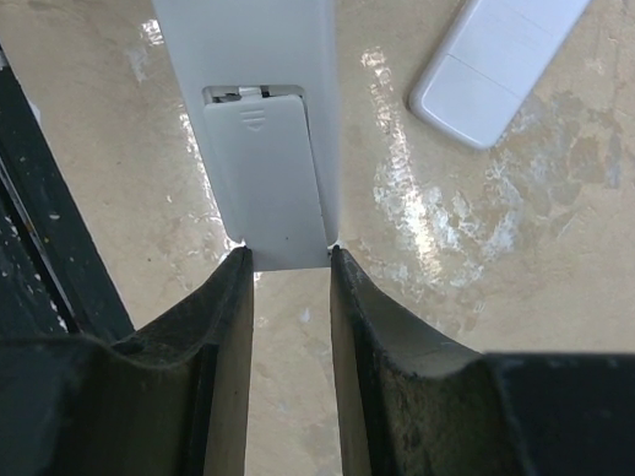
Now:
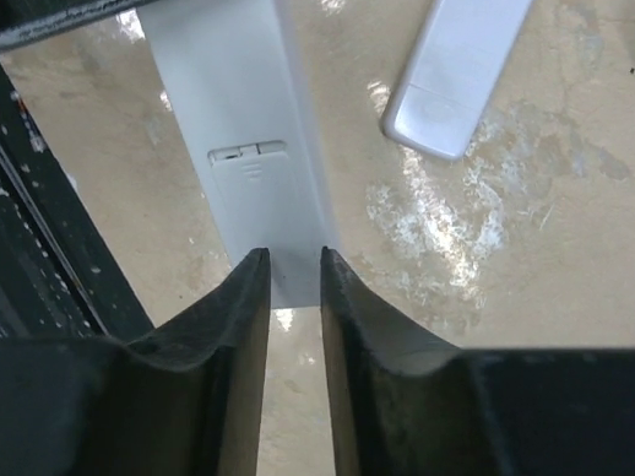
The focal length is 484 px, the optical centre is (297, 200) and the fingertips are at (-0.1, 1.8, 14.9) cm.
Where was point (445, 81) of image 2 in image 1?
[490, 57]
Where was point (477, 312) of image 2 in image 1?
[474, 316]
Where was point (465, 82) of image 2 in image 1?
[512, 61]
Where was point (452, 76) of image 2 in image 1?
[499, 52]
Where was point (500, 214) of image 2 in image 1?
[518, 215]
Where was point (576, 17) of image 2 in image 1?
out of view
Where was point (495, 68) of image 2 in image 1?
[550, 49]
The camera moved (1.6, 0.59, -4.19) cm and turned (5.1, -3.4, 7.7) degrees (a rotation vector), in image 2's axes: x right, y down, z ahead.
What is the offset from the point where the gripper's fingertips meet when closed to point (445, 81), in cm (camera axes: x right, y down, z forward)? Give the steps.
Same point in image 1: (490, 57)
Lens distortion: small
Corrected for the turn = (490, 57) rotated by (-5.1, 3.4, -7.7) degrees = (501, 74)
Shift in x = 501 − 445 = 56 px
Pixels from centre = 501 − 297 = 204 px
Depth = (focal length × move right − pixels from centre × move ahead) / shift = (484 × 1.6 − 204 × (-4.19)) / 56 = (774.4 − (-854.76)) / 56 = 1629.16 / 56 = 29.1 cm
Right of the camera = (x − centre x) × depth / focal length = (445 − 297) × 29.1 / 484 = 8.9 cm
Down from the camera = (y − centre y) × depth / focal length = (81 − 200) × 29.1 / 484 = -7.2 cm
Offset = (right, down, depth) − fingertips = (8.9, -7.2, 29.1) − (-0.1, 1.8, 14.9) = (9.0, -9.0, 14.2) cm
If I closed now, would that point be between the fingertips? no
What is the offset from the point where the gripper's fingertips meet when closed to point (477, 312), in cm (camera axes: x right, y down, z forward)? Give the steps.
Same point in image 1: (474, 316)
Lens distortion: small
Corrected for the turn = (474, 316) rotated by (-5.1, 3.4, -7.7) degrees = (530, 338)
Shift in x = 530 − 477 = 53 px
Pixels from centre = 530 − 297 = 233 px
Depth = (focal length × move right − pixels from centre × move ahead) / shift = (484 × 1.6 − 233 × (-4.19)) / 53 = (774.4 − (-976.27)) / 53 = 1750.67 / 53 = 33.0 cm
Right of the camera = (x − centre x) × depth / focal length = (477 − 297) × 33.0 / 484 = 12.3 cm
Down from the camera = (y − centre y) × depth / focal length = (312 − 200) × 33.0 / 484 = 7.6 cm
Offset = (right, down, depth) − fingertips = (12.3, 7.6, 33.0) − (-0.1, 1.8, 14.9) = (12.4, 5.8, 18.1) cm
If I closed now, would that point be between the fingertips? no
